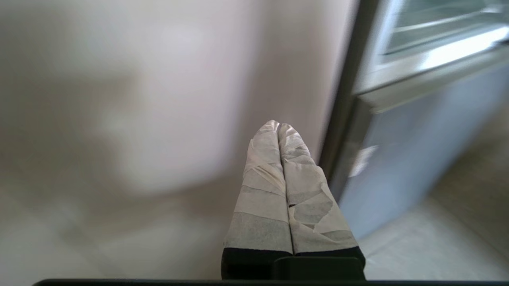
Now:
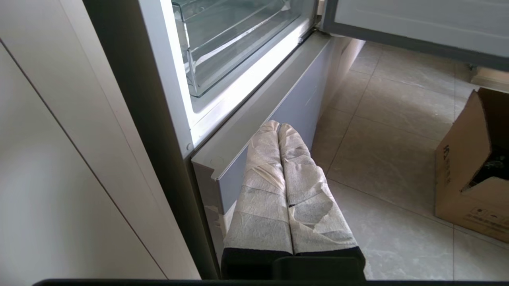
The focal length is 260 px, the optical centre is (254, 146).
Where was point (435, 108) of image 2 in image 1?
hidden
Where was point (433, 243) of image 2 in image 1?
[436, 237]
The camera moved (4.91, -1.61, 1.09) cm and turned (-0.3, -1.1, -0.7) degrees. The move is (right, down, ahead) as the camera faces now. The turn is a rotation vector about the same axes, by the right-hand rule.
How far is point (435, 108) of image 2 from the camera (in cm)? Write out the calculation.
Same point in image 1: hidden, so can't triangulate
Depth by eye: about 179.2 cm
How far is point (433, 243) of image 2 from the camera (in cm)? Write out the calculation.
Same point in image 1: (436, 237)
Lens distortion: small
Corrected for the turn = (436, 237) rotated by (0.3, 1.1, 0.7) degrees = (442, 239)
Parallax in x = 442 - 433 = 9 px, too small to triangulate
Depth by eye: about 115.5 cm
